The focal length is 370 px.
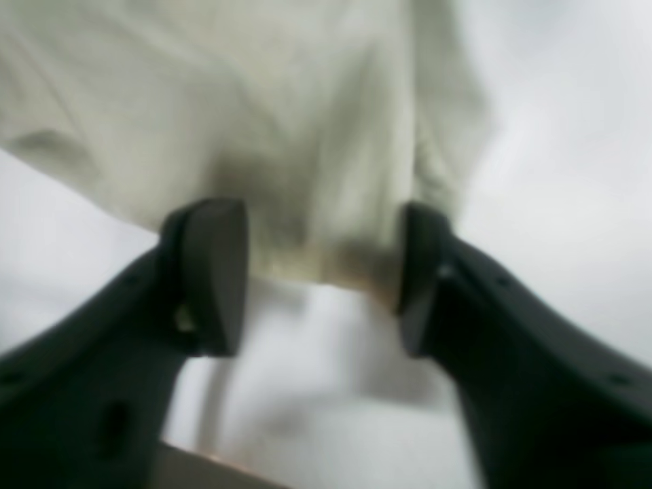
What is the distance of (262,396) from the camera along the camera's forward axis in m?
0.18

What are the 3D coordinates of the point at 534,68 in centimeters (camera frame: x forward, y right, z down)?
(13.1, 7.3, -6.1)

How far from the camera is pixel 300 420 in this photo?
0.569 ft

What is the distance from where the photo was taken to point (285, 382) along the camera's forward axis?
6.75 inches

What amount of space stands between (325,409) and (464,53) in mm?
155

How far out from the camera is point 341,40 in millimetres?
117

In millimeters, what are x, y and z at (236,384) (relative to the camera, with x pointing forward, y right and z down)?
(178, -43, 67)

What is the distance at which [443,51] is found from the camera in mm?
132

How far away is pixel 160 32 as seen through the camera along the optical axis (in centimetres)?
12.8

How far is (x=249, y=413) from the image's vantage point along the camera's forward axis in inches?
7.05

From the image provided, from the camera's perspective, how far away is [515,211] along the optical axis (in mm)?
141

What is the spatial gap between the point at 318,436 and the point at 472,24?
0.591 feet

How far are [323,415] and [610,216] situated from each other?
0.14 metres

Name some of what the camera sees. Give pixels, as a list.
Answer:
- T-shirt (221, 101)

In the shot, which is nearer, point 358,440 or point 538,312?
point 538,312

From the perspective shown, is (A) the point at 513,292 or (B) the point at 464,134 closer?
(A) the point at 513,292

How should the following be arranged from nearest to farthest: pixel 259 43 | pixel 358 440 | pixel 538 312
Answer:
pixel 538 312, pixel 259 43, pixel 358 440

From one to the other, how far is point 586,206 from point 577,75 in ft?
0.15
